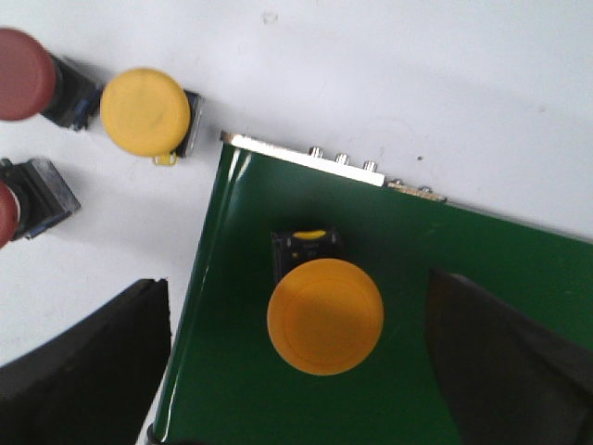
> From this vantage point, how far off is the point at (213, 29)? Reply in plain English.
Looking through the camera, the point at (213, 29) is about 26.8 cm away.
> Is the point at (284, 249) more distant from the camera than 50 cm? Answer yes or no.
No.
> Taking depth into account, what's the distance between the point at (213, 29) and the point at (284, 249)? Reply in plain English.
distance from the point at (213, 29) to the point at (284, 249) is roughly 14.4 cm
> camera to the point at (279, 324) distance pls
Reply in plain English.
The depth of the point at (279, 324) is 16.0 cm.
> Does the point at (283, 46) sit beyond the 10 cm mark from the camera? Answer yes or no.
Yes.
> What's the z-distance of the point at (352, 61) from the camera? Reply in plain English.
In camera coordinates, the point at (352, 61) has a depth of 27.6 cm.
